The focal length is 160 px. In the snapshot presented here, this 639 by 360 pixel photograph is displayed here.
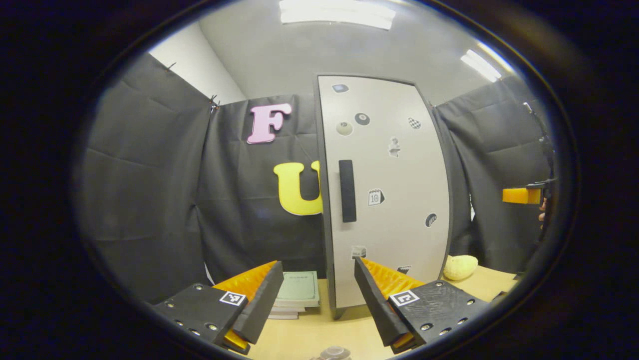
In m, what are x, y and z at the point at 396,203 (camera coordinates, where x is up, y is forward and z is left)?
(-0.061, 0.388, -0.208)

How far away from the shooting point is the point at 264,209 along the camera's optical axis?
78.7 cm

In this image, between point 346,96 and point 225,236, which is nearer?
point 346,96

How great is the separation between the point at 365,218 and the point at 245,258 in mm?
735

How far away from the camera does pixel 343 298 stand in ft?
1.112

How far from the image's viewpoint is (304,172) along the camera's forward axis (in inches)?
33.06

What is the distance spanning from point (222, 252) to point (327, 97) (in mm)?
994

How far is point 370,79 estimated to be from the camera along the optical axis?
44.3cm

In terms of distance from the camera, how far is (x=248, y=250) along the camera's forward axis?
0.739 m

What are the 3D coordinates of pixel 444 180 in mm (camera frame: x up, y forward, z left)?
(8, 393, -396)

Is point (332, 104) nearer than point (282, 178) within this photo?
Yes

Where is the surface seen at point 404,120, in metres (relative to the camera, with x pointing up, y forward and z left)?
(0.225, 0.417, -0.269)

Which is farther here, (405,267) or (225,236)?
(225,236)

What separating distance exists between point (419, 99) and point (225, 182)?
104.4cm

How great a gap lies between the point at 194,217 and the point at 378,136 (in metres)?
0.976

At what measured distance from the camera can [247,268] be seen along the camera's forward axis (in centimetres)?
72.2

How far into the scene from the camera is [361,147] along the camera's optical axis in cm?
39.9

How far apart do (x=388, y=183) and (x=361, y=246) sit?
0.648ft

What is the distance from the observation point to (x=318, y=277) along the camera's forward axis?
0.725 metres

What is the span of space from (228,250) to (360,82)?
3.607ft

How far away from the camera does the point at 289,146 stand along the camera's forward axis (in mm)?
876
